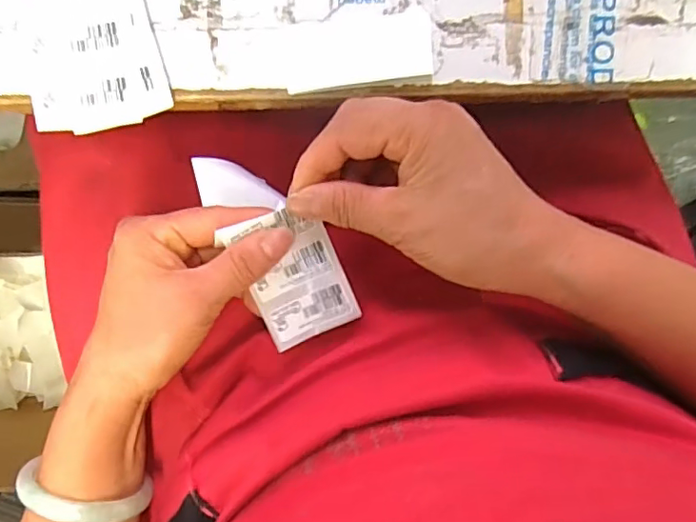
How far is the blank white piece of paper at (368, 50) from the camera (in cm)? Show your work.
Edge pixels: (284, 61), (432, 39)
Real size ≈ 7.8 cm
Size in pixels = √((432 − 284)² + (61 − 39)²) = 150 px
Focal length ≈ 540 px
Distance = focal length × real size ÷ size in pixels = 540 × 7.8 ÷ 150 = 28.1 cm
